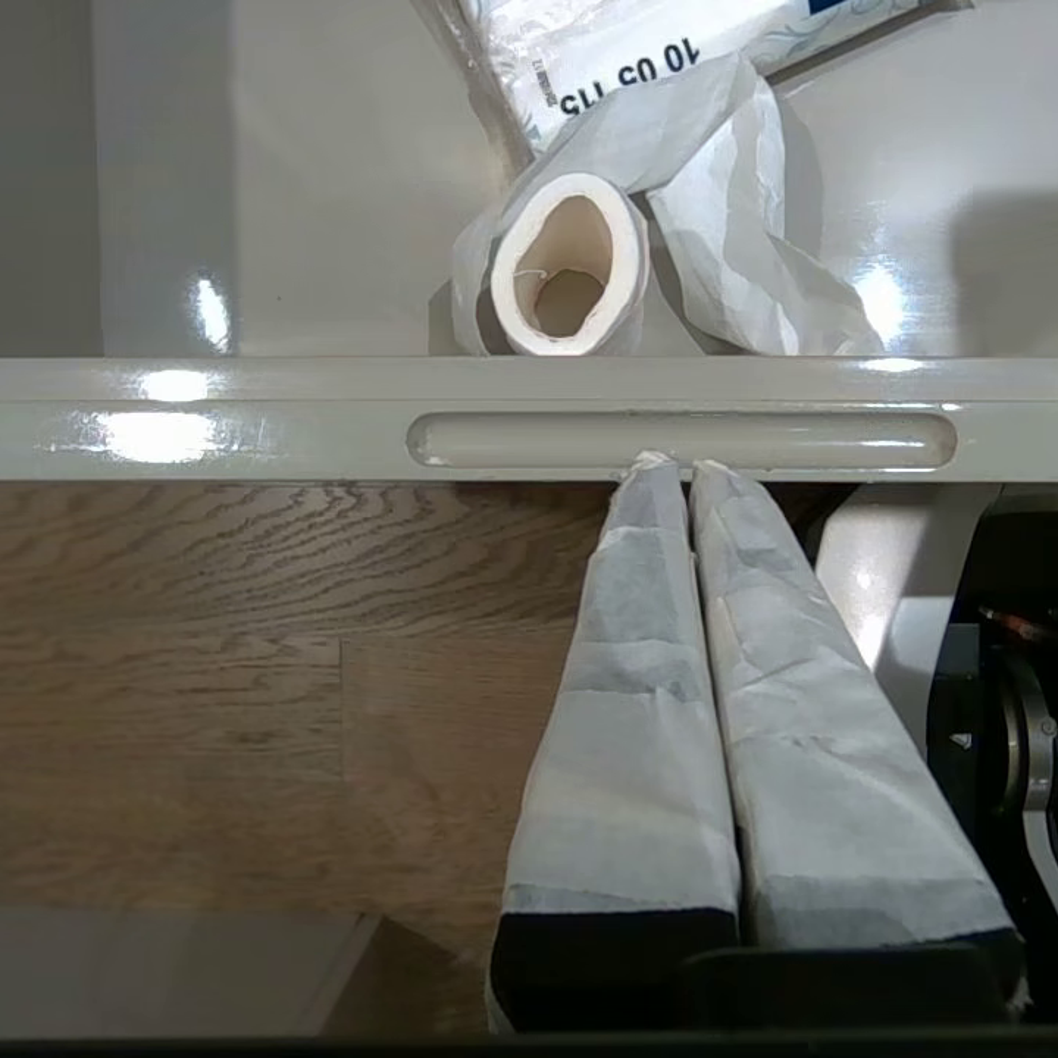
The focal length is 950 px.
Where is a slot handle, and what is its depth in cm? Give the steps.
Position in the image: (540, 440)
Opposite edges: (407, 440), (957, 440)
Apparent size = 957 - 407 = 550 px
Actual size ≈ 12.7 cm
Distance = focal length * actual size / apparent size = 950 * 12.7 / 550 = 21.9 cm
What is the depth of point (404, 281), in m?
0.42
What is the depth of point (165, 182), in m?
0.42
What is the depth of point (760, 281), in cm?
37.8
